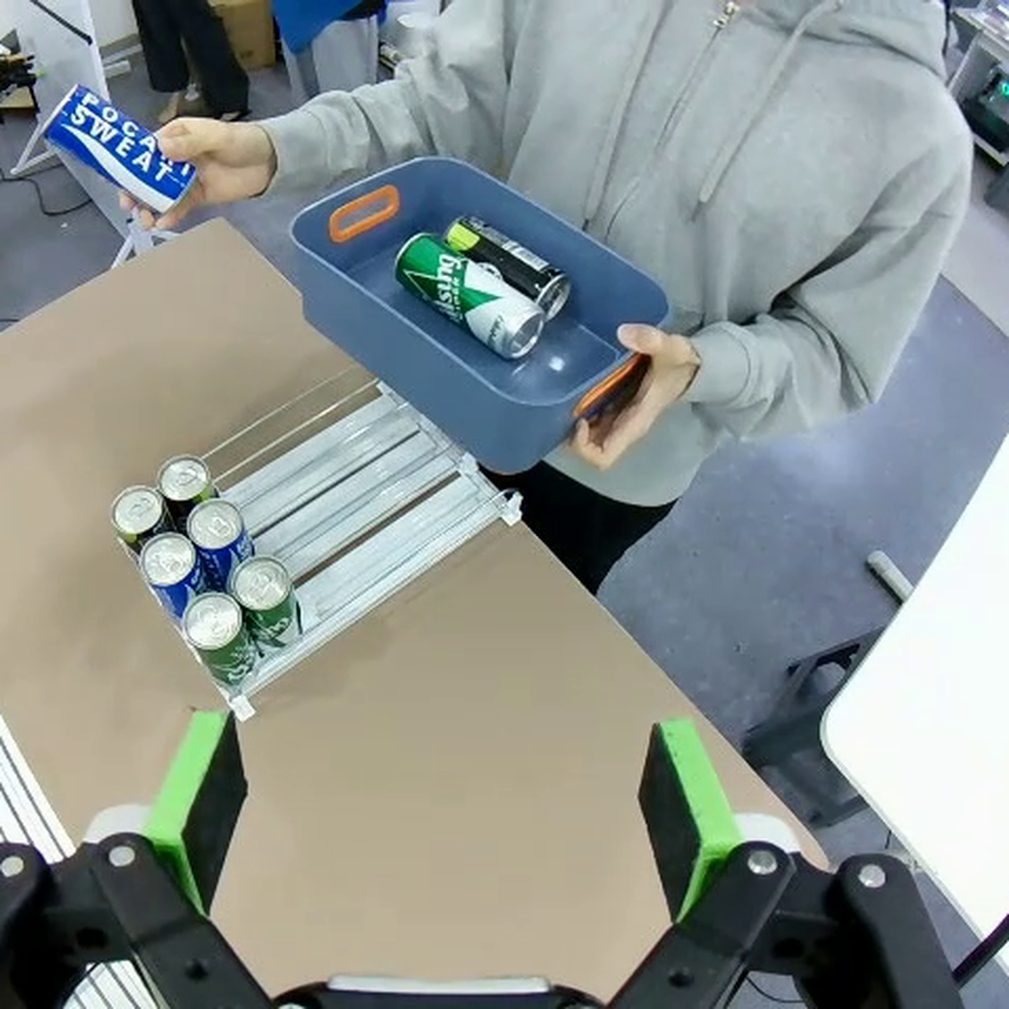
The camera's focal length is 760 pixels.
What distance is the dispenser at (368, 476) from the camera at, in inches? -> roughly 33.9 inches
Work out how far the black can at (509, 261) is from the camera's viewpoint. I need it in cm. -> roughly 61.3 centimeters
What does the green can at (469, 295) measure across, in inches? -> roughly 2.2 inches
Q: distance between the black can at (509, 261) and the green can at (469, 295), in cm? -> roughly 5.1 centimeters
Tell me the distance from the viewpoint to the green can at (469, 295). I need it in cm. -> roughly 60.0 centimeters
